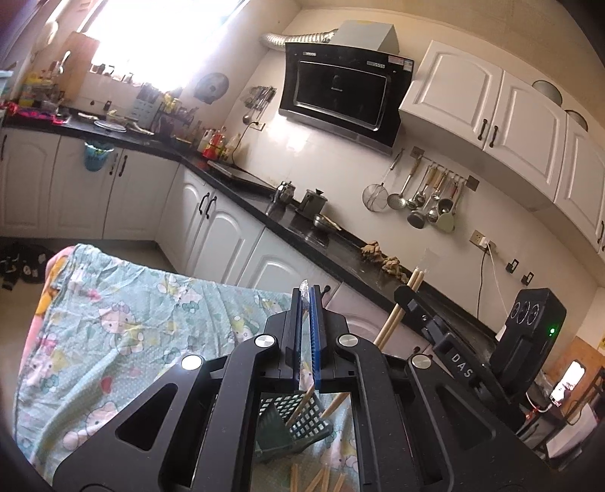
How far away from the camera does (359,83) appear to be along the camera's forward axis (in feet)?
3.513

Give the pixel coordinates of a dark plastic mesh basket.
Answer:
(303,413)

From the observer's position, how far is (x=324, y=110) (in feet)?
4.306

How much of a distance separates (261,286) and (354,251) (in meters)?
0.488

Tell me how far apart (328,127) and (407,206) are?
69.5cm

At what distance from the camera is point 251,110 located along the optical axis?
5.703 ft

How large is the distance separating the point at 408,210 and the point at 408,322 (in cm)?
72.4

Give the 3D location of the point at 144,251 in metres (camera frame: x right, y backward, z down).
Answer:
(-1.054, -1.300, 0.066)

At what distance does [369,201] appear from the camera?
4.165 feet

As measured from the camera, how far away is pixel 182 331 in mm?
404

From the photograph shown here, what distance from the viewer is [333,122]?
1.308m

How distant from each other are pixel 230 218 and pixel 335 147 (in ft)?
2.668

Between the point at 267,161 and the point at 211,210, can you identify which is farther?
the point at 267,161

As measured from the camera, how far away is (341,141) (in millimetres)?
1383

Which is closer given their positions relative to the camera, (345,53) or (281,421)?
(281,421)

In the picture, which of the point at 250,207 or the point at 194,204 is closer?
the point at 250,207

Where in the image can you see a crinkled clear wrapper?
(303, 287)

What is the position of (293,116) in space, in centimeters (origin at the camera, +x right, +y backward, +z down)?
(-5.8, -149.0, -88.5)

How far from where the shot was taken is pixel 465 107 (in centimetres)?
75.7
